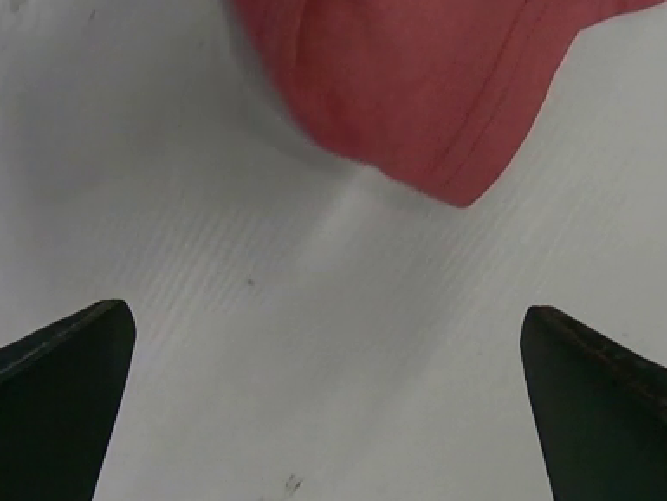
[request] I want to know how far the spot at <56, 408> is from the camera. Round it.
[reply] 11 cm
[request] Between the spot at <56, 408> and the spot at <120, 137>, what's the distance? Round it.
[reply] 8 cm
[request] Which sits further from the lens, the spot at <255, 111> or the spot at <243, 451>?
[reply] The spot at <243, 451>
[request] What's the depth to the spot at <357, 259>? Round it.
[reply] 21 cm
